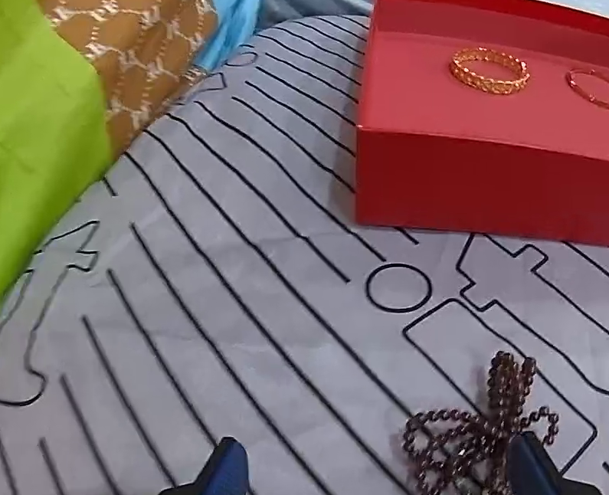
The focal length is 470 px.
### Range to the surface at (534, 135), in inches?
9.8

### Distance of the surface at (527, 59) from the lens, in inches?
12.9

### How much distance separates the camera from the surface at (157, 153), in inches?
9.8

